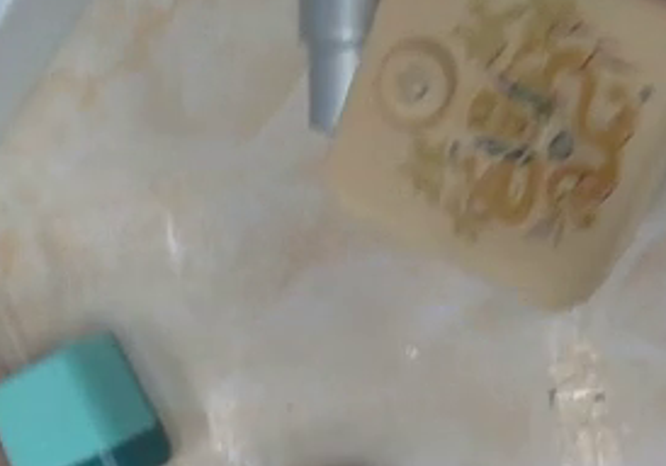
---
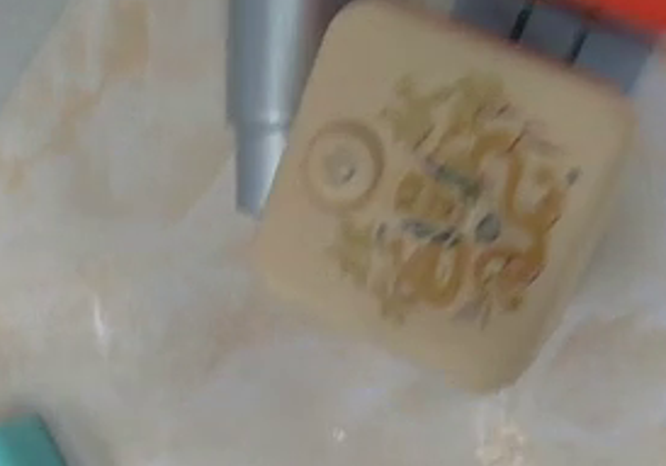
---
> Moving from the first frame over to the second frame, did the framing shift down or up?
Up.
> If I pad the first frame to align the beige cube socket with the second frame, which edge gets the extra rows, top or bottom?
Top.
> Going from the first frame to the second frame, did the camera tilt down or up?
Up.
